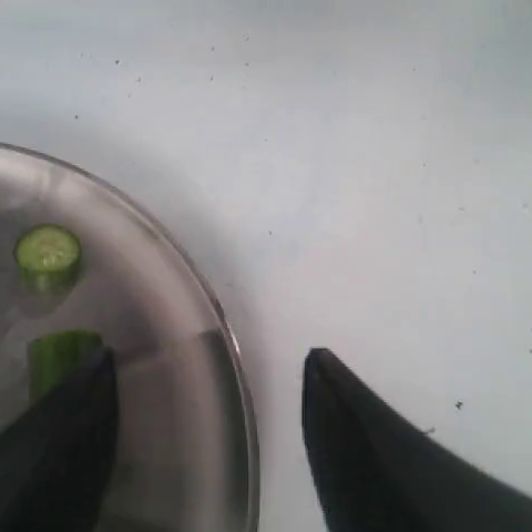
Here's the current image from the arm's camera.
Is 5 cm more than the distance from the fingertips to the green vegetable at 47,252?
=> nope
